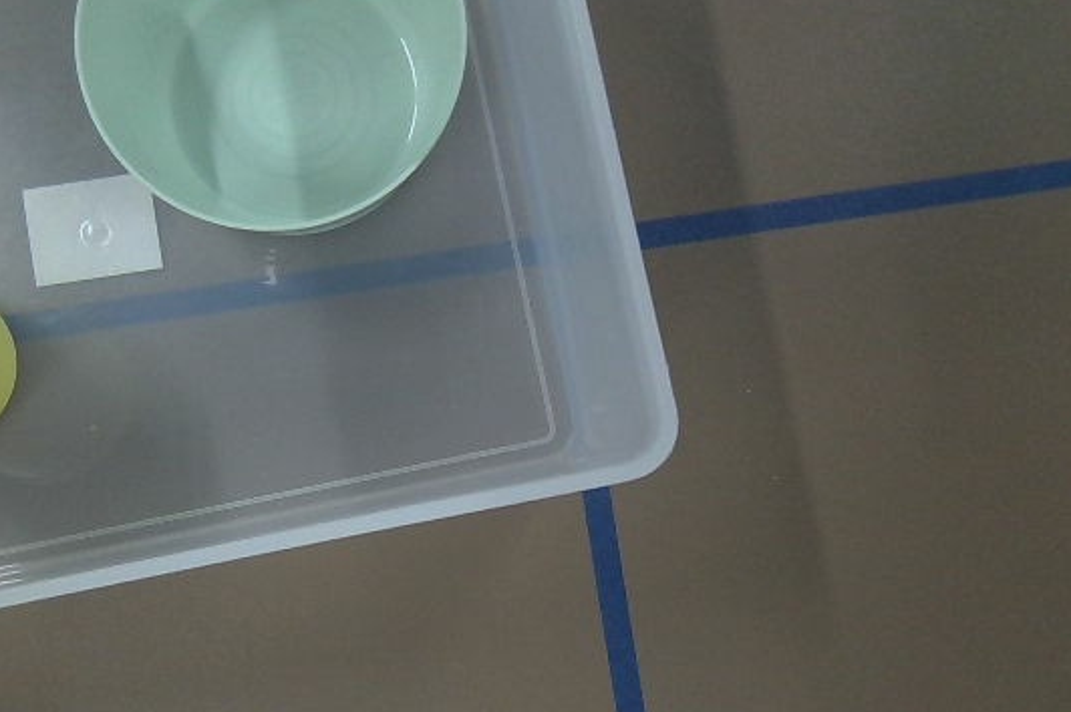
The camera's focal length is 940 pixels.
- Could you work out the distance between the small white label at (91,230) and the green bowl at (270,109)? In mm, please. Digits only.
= 76
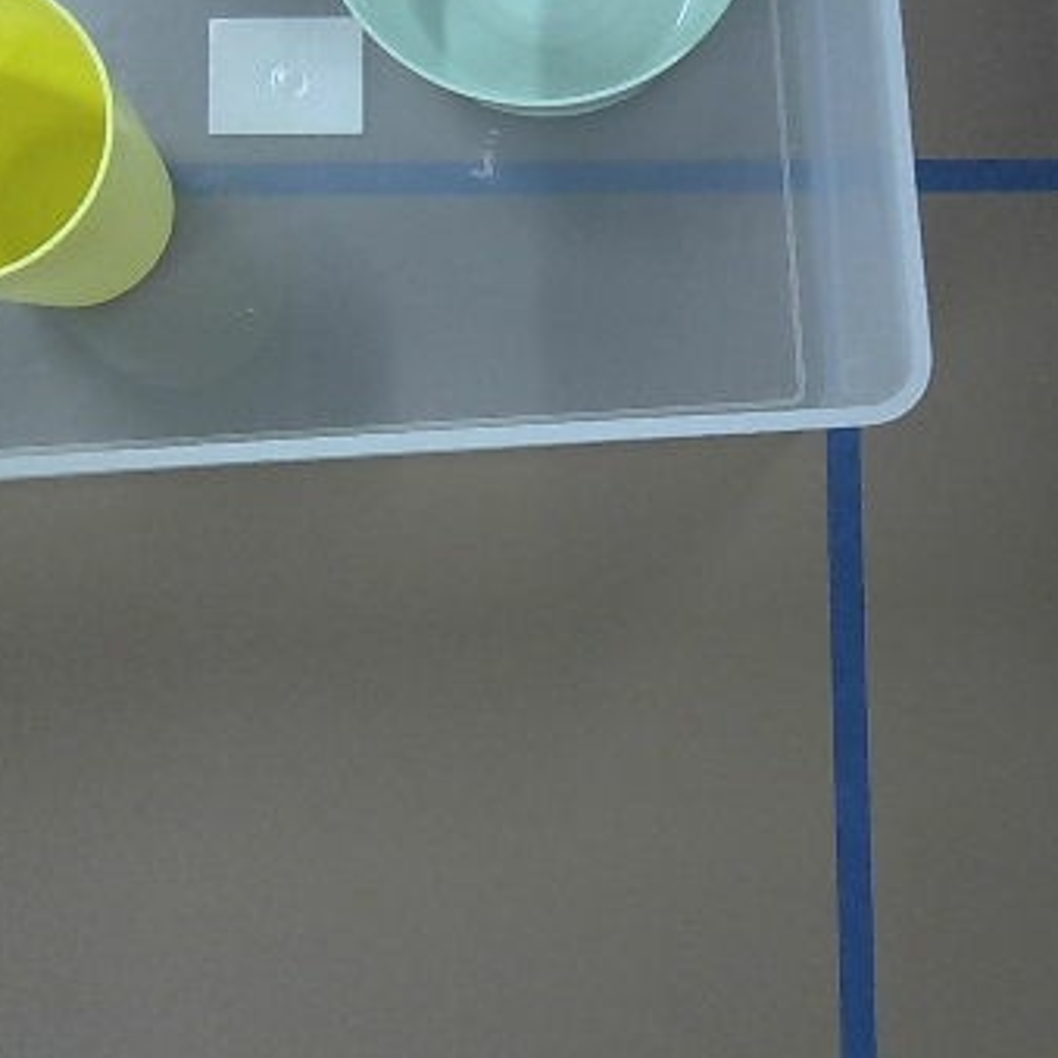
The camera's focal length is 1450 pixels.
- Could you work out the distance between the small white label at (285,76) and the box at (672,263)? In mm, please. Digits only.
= 126
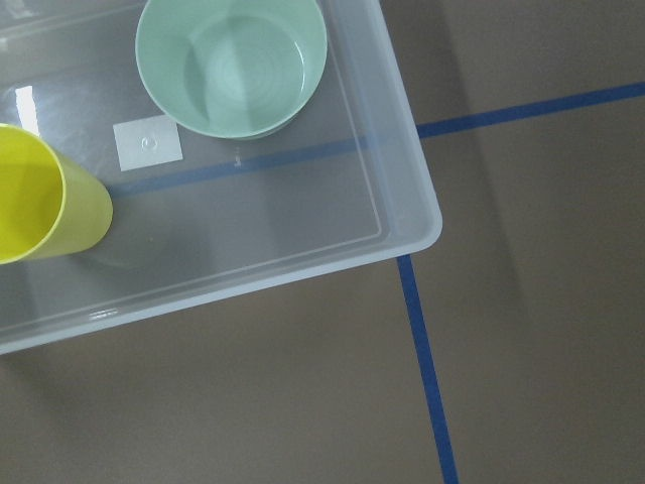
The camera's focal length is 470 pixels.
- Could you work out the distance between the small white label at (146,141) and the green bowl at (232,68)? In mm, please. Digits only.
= 80
